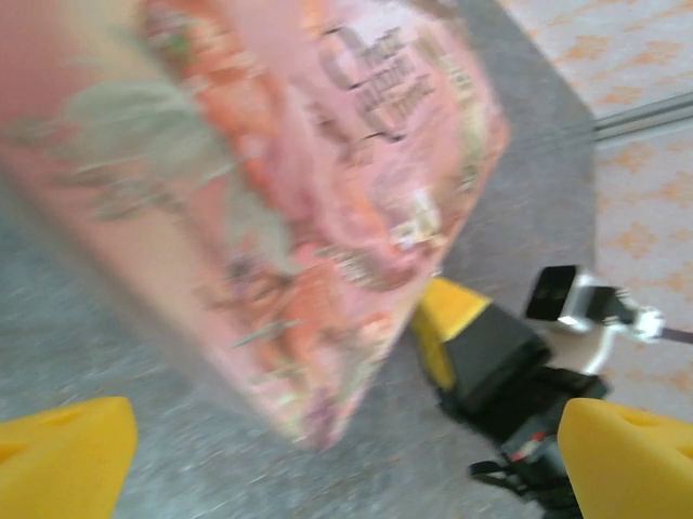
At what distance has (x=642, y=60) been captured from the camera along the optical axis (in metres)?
0.58

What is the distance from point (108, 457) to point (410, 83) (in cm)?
20.4

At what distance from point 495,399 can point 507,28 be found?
0.44 meters

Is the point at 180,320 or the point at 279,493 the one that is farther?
the point at 279,493

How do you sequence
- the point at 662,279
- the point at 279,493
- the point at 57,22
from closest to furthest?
the point at 57,22
the point at 279,493
the point at 662,279

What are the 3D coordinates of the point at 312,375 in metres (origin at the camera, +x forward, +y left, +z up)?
(0.164, 0.011, -0.044)

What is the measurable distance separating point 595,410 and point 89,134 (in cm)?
14.2

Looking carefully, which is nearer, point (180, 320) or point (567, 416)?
point (567, 416)

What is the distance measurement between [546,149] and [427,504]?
1.436ft

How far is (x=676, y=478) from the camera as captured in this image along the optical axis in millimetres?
63

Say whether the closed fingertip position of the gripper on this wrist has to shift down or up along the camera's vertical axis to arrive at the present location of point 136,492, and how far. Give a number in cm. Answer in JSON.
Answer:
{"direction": "down", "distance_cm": 7.4}

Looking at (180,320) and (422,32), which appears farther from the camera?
(422,32)

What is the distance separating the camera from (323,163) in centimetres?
17.5

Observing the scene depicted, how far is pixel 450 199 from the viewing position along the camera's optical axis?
0.23 metres

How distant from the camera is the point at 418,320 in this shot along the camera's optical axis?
0.26m

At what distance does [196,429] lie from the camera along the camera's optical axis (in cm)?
21.8

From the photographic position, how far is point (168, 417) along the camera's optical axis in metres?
0.21

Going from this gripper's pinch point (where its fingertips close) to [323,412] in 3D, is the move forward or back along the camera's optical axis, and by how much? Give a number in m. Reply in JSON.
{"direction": "forward", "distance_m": 0.072}

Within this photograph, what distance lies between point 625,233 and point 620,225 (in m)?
0.02

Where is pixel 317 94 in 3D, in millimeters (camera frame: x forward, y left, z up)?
(176, 10, 69)

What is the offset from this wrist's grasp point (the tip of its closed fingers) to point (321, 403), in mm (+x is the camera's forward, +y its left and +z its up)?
(72, 9, -21)

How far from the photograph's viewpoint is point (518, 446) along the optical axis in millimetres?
214

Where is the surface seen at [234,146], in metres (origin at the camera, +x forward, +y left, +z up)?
(0.148, 0.037, 0.040)

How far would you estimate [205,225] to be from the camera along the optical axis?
13.9 centimetres

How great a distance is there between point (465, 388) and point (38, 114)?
221 millimetres

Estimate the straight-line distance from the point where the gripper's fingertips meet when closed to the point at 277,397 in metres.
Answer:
0.07

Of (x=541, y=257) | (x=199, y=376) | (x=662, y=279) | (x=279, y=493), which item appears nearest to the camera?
(x=199, y=376)
